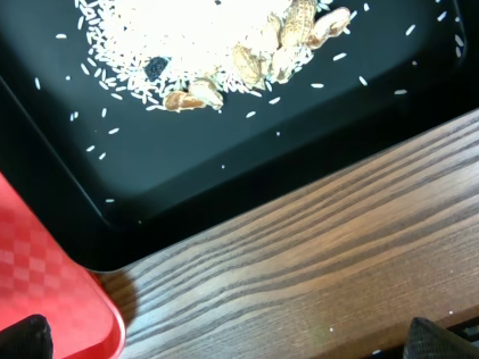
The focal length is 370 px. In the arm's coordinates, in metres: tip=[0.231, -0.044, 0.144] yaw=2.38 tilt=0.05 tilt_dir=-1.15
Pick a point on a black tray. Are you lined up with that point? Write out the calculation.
Black tray: at (193, 166)
Spot straight below the gripper: (241, 159)
Error right in the picture ≈ -0.031 m
Error up in the picture ≈ -0.006 m
Picture right, in the arm's axes = (cos(yaw), sin(yaw)) = (cos(2.38), sin(2.38)) = (-0.724, 0.690)
Picture up, in the arm's axes = (-sin(yaw), cos(yaw)) = (-0.690, -0.724)
Move = error right · picture right + error up · picture up = -0.031 · (-0.724, 0.690) + (-0.006) · (-0.690, -0.724) = (0.027, -0.017) m
New position = tip + move = (0.231, -0.044) + (0.027, -0.017) = (0.258, -0.061) m
Length of the move = √(0.027² + (-0.017)²) = 0.032 m
Lined up (within 0.02 m)? 0.032 ≥ 0.02, so no
